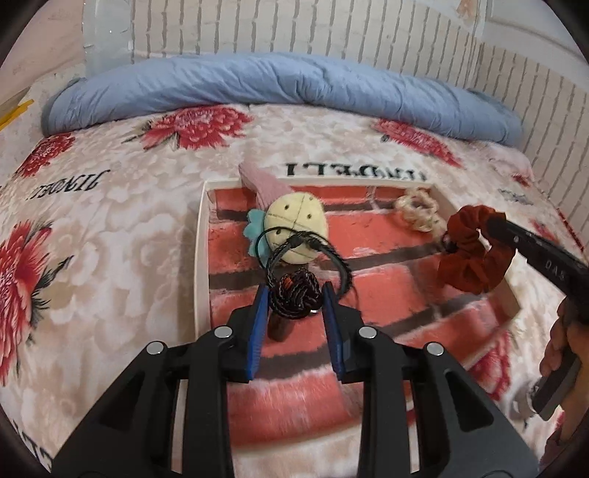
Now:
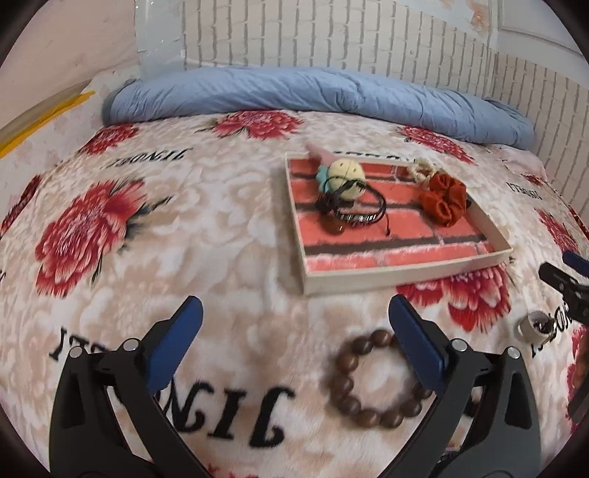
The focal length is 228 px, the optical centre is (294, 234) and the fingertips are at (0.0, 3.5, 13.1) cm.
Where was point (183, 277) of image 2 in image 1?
[84, 395]
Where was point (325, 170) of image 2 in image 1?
[260, 215]
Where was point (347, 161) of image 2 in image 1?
[297, 199]
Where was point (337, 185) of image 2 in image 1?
[279, 242]
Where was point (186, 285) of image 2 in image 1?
[89, 407]
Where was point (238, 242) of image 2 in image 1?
[135, 351]
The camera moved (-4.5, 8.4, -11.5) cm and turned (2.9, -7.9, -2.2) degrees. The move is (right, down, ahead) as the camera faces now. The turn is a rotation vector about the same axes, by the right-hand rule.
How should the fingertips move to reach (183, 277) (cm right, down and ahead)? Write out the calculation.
Same point in image 1: (84, 395)
Lens distortion: too large to triangulate
Estimated depth: about 21.5 cm
Right of the camera: about -11.6 cm
Down from the camera: about 4.5 cm
From the fingertips = (right, down, depth) - fingertips = (-11.6, 4.5, 21.5) - (0.0, 3.5, 13.1) = (-11.6, 1.0, 8.4) cm
Would the fingertips close on that exact spot? no
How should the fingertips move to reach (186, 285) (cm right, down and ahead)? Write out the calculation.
Same point in image 1: (89, 407)
Lens distortion: too large to triangulate
Estimated depth: about 20.9 cm
Right of the camera: about -11.0 cm
Down from the camera: about 5.2 cm
From the fingertips = (right, down, depth) - fingertips = (-11.0, 5.2, 20.9) - (0.0, 3.5, 13.1) = (-11.0, 1.7, 7.8) cm
Would the fingertips close on that exact spot? no
